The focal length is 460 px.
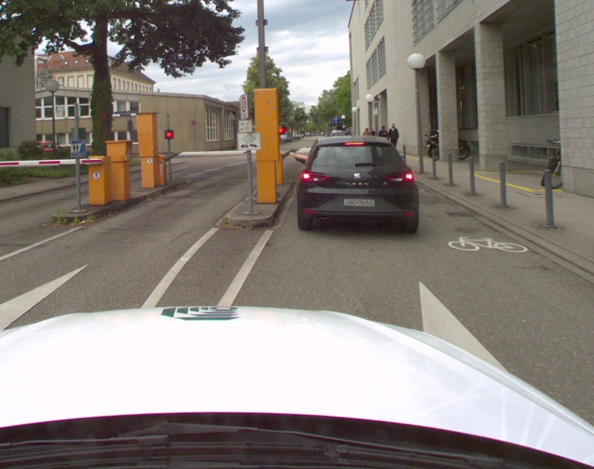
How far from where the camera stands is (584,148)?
414 inches

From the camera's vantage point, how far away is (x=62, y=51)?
1541cm

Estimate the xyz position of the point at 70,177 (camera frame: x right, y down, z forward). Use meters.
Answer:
(-9.06, -2.04, 17.14)

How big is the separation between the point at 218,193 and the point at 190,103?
2768 cm

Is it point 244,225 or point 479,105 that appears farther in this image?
point 479,105

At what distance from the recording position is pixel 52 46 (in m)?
15.0

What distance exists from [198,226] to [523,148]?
700 inches

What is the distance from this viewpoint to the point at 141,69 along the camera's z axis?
2572 cm

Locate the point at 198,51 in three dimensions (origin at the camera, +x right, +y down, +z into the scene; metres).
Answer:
(-5.08, -9.28, 22.61)

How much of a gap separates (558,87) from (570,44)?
977 millimetres

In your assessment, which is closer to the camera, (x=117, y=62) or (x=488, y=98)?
(x=488, y=98)

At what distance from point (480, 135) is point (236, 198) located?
31.2ft

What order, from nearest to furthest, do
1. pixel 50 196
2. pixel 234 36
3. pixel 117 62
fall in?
pixel 50 196, pixel 234 36, pixel 117 62

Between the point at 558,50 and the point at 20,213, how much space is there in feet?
39.8

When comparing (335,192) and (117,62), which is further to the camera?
(117,62)

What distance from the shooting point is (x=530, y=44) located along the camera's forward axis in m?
19.6

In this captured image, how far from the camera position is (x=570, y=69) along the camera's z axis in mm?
10579

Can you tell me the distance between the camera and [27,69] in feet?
78.0

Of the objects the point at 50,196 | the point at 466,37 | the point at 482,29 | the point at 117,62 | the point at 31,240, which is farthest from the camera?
the point at 117,62

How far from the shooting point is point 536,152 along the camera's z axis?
2127 centimetres

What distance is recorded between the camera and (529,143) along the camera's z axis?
1978cm

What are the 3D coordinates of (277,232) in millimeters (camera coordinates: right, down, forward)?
(-360, -34, 7284)

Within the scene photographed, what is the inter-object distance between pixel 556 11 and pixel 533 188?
3873 millimetres
